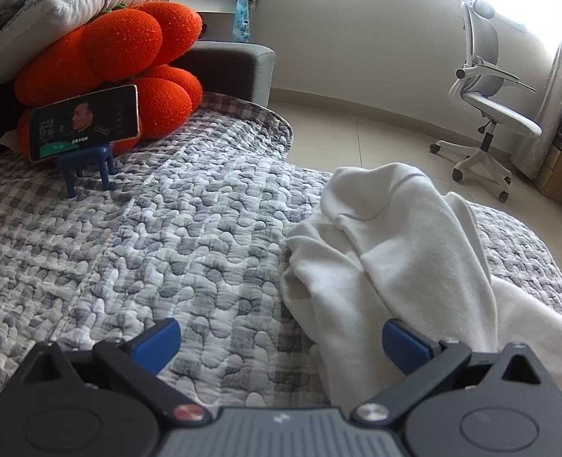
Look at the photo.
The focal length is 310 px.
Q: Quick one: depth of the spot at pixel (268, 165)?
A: 16.7 inches
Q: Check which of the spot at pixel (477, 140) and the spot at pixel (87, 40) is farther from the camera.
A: the spot at pixel (477, 140)
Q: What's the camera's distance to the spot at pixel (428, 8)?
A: 59.9 inches
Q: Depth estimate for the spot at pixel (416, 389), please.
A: 2.6 inches
